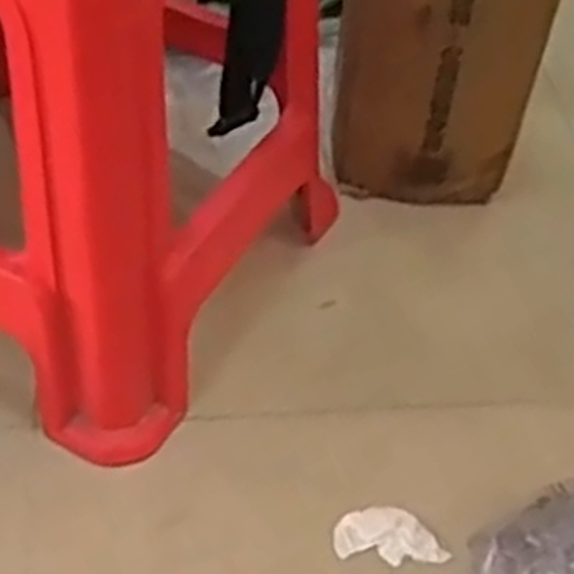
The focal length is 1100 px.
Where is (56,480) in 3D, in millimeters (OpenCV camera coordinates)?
(-190, 160, 912)

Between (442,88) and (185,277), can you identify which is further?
(442,88)

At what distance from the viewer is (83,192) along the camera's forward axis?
77.1 centimetres

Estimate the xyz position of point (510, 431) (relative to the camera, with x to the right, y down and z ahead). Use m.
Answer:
(0.198, 0.128, 0.995)

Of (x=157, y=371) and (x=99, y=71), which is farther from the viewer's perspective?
(x=157, y=371)

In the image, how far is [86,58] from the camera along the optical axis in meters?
0.70

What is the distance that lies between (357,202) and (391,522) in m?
0.39

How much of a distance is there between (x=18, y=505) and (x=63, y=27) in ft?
1.34

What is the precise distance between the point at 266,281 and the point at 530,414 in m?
0.27

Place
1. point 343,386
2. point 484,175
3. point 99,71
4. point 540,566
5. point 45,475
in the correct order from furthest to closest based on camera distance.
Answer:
point 484,175 > point 343,386 > point 45,475 > point 540,566 > point 99,71

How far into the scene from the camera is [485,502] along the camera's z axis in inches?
36.87

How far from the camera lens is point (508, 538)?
86.0 cm

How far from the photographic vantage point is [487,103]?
1.08 m

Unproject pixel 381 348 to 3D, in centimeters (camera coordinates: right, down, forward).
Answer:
(9.0, 5.9, 105.8)

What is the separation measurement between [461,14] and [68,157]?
0.43m

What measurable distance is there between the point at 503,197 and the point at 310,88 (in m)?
0.32

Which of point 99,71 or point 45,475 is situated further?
point 45,475

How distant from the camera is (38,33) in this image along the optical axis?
70.7 cm

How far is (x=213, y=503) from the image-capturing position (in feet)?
2.96

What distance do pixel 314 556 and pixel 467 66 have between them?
0.48 metres

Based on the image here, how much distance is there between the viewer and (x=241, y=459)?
0.93 m

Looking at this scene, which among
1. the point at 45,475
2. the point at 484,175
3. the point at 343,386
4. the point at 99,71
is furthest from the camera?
the point at 484,175

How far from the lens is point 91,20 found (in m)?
0.69
